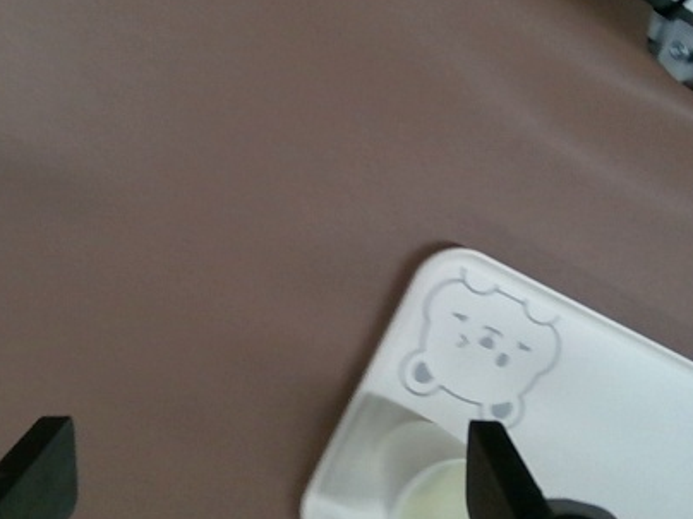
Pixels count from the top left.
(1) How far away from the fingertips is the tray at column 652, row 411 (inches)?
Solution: 15.8
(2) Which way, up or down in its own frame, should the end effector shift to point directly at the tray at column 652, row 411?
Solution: down
